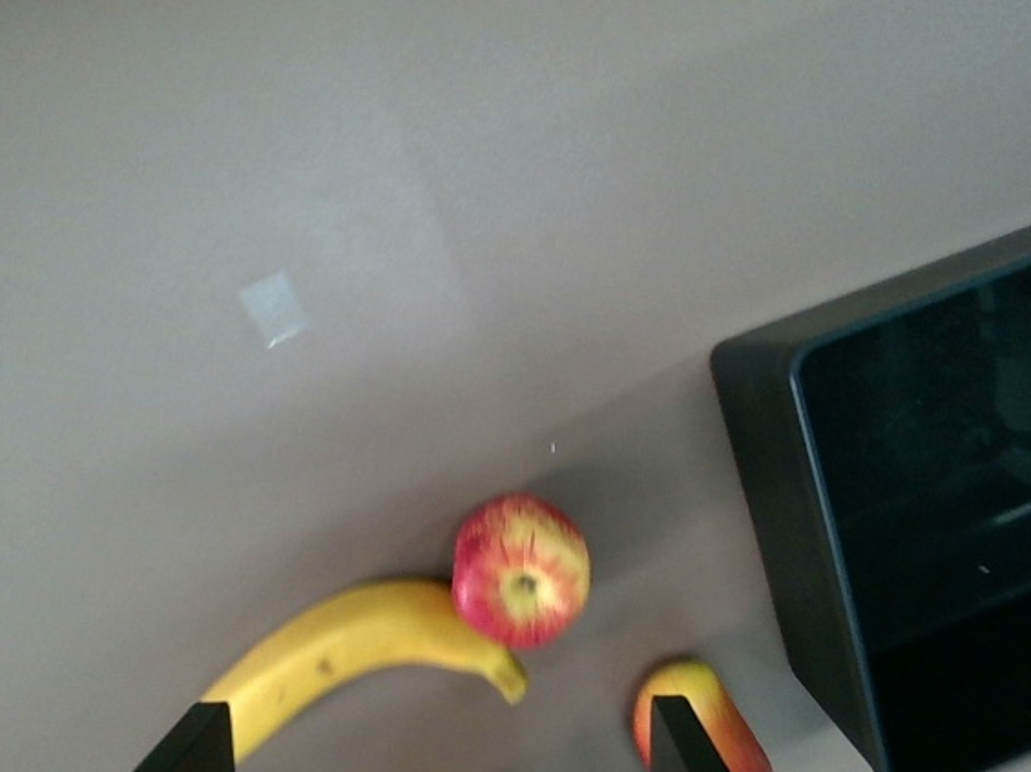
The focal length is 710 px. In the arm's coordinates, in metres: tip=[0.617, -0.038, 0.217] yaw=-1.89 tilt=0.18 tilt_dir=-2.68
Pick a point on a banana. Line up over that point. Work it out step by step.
Banana: pixel (342, 659)
Going straight down, the gripper lands at: (419, 475)
Offset right in the picture ≈ -0.043 m
Offset up in the picture ≈ -0.083 m
Picture right, in the arm's axes = (cos(yaw), sin(yaw)) = (cos(-1.89), sin(-1.89)) = (-0.314, -0.949)
Picture up, in the arm's axes = (-sin(yaw), cos(yaw)) = (0.949, -0.314)
Move = offset right × picture right + offset up × picture up = -0.043 × (-0.314, -0.949) + (-0.083) × (0.949, -0.314) = (-0.065, 0.067) m
New position = tip + move = (0.617, -0.038) + (-0.065, 0.067) = (0.552, 0.029) m
Distance to move = √((-0.065)² + 0.067²) = 0.093 m
Lined up already (within 0.02 m)? 0.093 ≥ 0.02, so no
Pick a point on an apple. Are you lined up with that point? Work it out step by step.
Apple: pixel (522, 572)
Going straight down, the gripper lands at: (419, 475)
Offset right in the picture ≈ 0.045 m
Offset up in the picture ≈ -0.034 m
Picture right, in the arm's axes = (cos(yaw), sin(yaw)) = (cos(-1.89), sin(-1.89)) = (-0.314, -0.949)
Picture up, in the arm's axes = (-sin(yaw), cos(yaw)) = (0.949, -0.314)
Move = offset right × picture right + offset up × picture up = 0.045 × (-0.314, -0.949) + (-0.034) × (0.949, -0.314) = (-0.046, -0.032) m
New position = tip + move = (0.617, -0.038) + (-0.046, -0.032) = (0.571, -0.070) m
Distance to move = √((-0.046)² + (-0.032)²) = 0.056 m
Lined up (within 0.02 m)? 0.056 ≥ 0.02, so no
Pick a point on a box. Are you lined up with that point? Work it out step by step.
Box: pixel (924, 530)
Going straight down, the gripper lands at: (419, 475)
Offset right in the picture ≈ 0.306 m
Offset up in the picture ≈ -0.053 m
Picture right, in the arm's axes = (cos(yaw), sin(yaw)) = (cos(-1.89), sin(-1.89)) = (-0.314, -0.949)
Picture up, in the arm's axes = (-sin(yaw), cos(yaw)) = (0.949, -0.314)
Move = offset right × picture right + offset up × picture up = 0.306 × (-0.314, -0.949) + (-0.053) × (0.949, -0.314) = (-0.146, -0.274) m
New position = tip + move = (0.617, -0.038) + (-0.146, -0.274) = (0.471, -0.312) m
Distance to move = √((-0.146)² + (-0.274)²) = 0.310 m
Lined up (within 0.02 m)? 0.310 ≥ 0.02, so no
